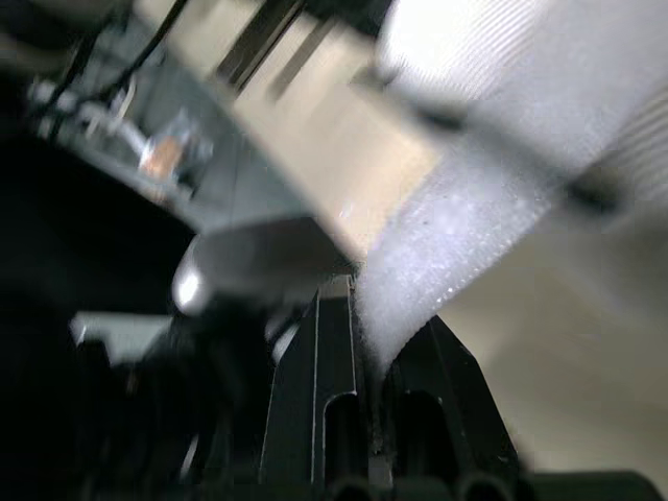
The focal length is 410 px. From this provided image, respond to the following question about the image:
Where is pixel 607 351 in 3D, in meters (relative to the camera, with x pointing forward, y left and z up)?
(0.111, -0.075, -0.028)

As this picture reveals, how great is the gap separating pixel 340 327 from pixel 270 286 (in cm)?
31.2

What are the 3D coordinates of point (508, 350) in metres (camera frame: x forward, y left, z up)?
(0.125, -0.053, -0.030)

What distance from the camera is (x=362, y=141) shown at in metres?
0.18

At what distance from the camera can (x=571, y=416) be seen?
4.39 inches

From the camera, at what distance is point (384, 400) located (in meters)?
0.07

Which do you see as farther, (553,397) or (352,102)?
(352,102)

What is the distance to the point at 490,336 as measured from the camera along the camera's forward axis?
0.13 metres

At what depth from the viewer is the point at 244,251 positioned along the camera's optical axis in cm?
37.7

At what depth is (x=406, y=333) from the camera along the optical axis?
0.07 meters

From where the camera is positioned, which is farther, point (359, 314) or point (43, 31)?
point (43, 31)

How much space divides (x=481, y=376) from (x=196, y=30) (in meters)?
0.29

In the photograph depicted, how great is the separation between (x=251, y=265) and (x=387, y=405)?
31.7 cm

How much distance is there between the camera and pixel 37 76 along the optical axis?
241mm

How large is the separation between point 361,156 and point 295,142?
40 mm

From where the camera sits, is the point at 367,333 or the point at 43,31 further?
the point at 43,31

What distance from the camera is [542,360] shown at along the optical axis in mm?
119
